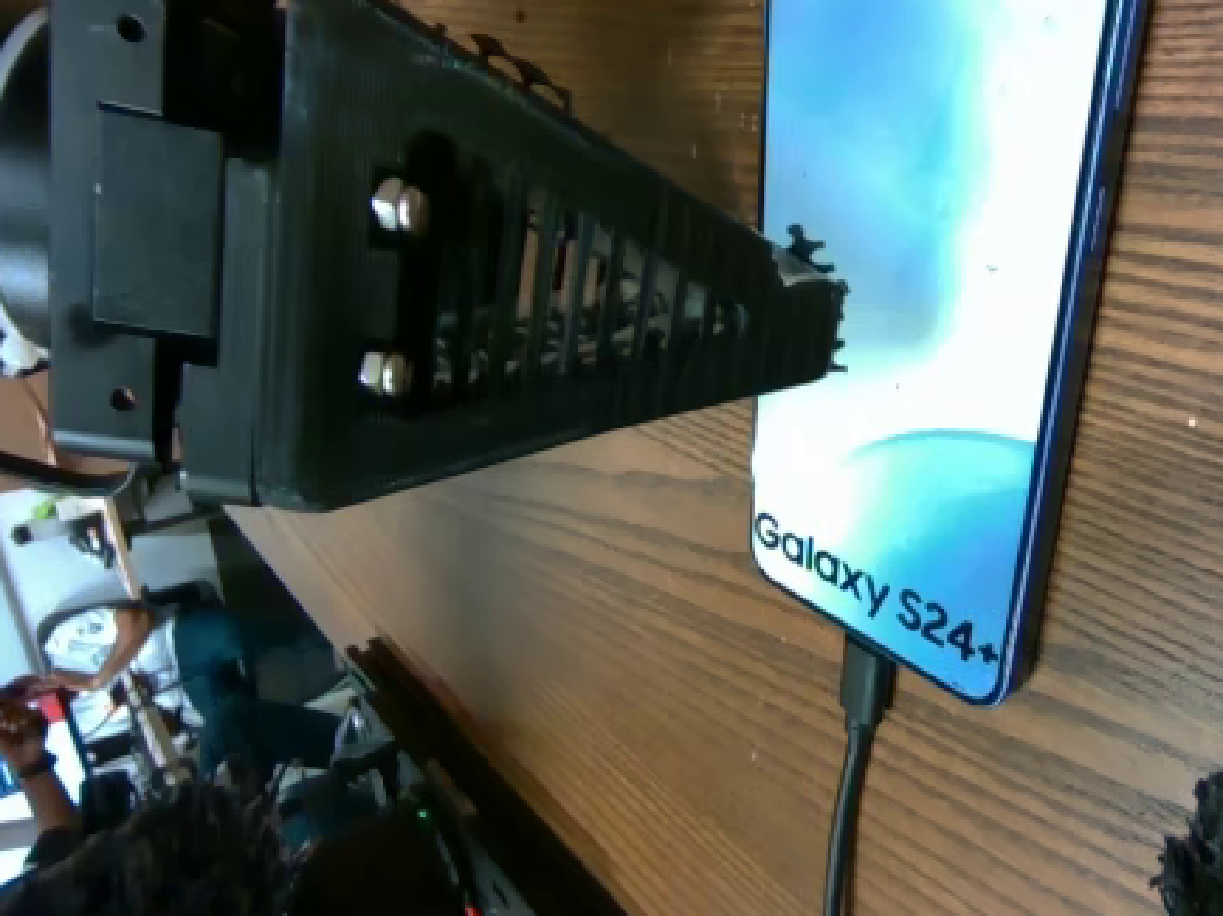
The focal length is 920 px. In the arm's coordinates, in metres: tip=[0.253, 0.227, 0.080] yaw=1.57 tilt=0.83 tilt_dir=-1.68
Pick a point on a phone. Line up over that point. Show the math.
Phone: pixel (948, 77)
Going straight down, the gripper lands at: (1153, 564)
Gap right in the image ≈ -0.043 m
Gap up in the image ≈ 0.077 m
Image right, in the arm's axes = (cos(yaw), sin(yaw)) = (cos(1.57), sin(1.57)) = (0.001, 1.000)
Image up, in the arm's axes = (-sin(yaw), cos(yaw)) = (-1.000, 0.001)
Move = gap right * image right + gap up * image up = -0.043 * (0.001, 1.000) + 0.077 * (-1.000, 0.001) = (-0.077, -0.043) m
Target = tip + move = (0.253, 0.227) + (-0.077, -0.043) = (0.176, 0.184) m
Length of the move = sqrt((-0.077)^2 + (-0.043)^2) = 0.088 m
Lined up already (within 0.02 m)? 0.088 >= 0.02, so no
